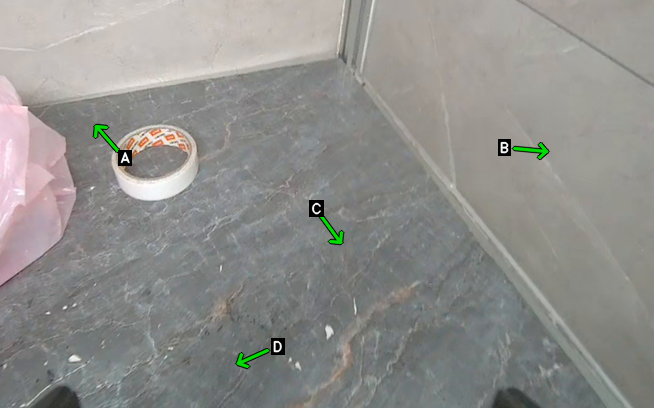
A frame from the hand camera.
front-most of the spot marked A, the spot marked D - The spot marked D.
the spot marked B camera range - 43 cm.
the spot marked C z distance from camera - 43 cm.
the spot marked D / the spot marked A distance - 33 cm.
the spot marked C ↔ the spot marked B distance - 22 cm.
